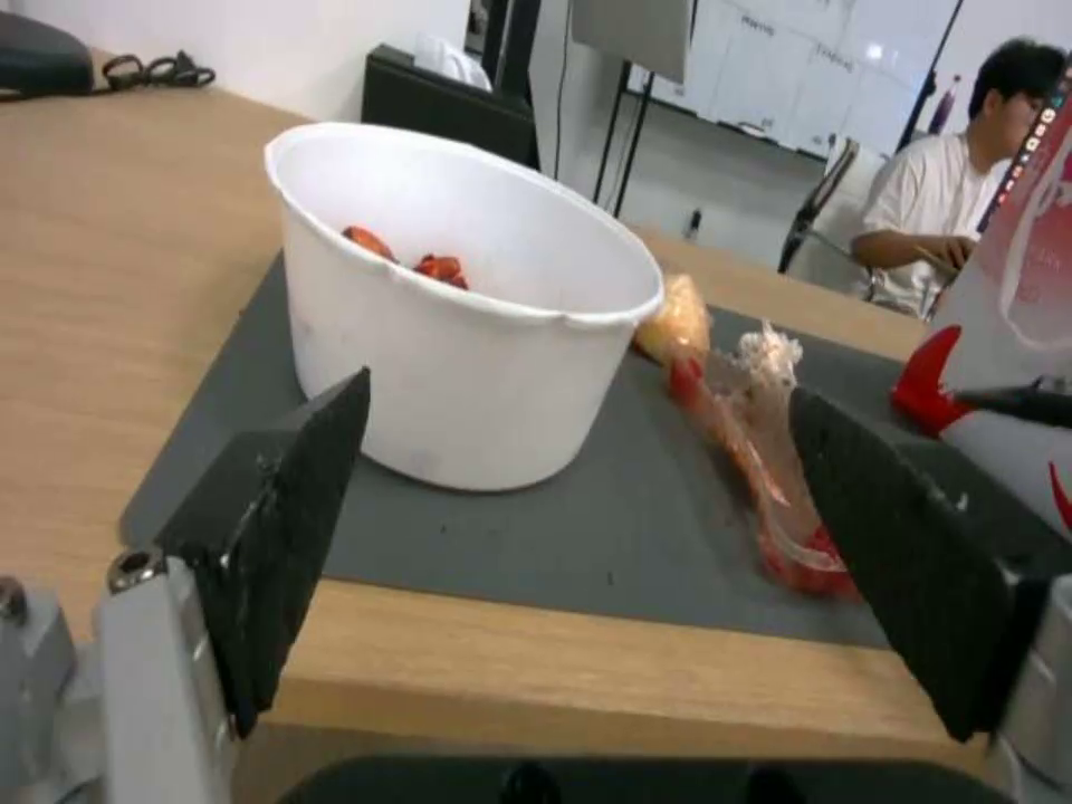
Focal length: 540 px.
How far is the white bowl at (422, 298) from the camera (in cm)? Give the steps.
True size ≈ 17.7 cm
Edge pixels: (283, 223), (603, 396)
Size in pixels = √((603 - 283)² + (396 - 223)²) = 364 px
Distance from the camera = focal length × true size / size in pixels = 540 × 17.7 / 364 = 26.3 cm
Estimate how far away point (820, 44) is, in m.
2.85
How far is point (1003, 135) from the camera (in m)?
1.83
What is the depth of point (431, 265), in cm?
40.8
